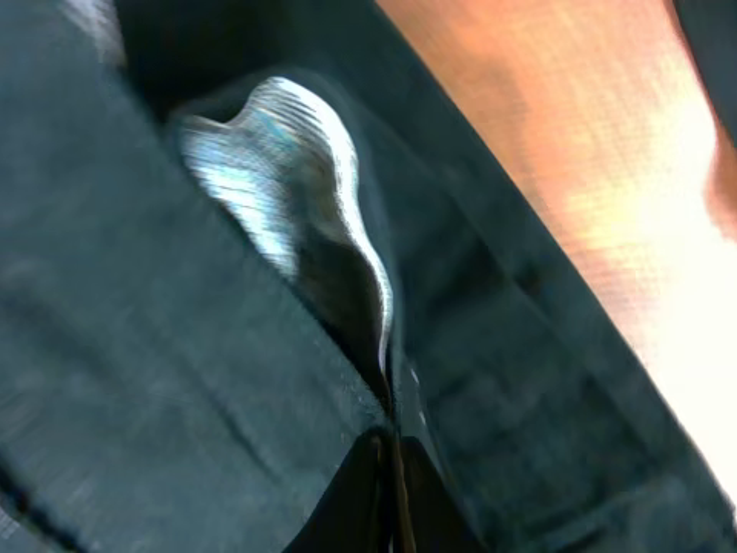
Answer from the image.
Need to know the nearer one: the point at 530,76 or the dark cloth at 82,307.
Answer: The point at 530,76.
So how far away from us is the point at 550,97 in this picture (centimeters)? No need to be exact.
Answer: Approximately 13 cm.
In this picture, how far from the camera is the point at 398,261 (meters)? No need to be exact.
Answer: Approximately 0.15 m.
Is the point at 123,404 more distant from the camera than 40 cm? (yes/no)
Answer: No.
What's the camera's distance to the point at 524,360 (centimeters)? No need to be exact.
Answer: Approximately 15 cm.
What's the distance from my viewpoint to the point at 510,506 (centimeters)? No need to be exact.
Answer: Approximately 16 cm.
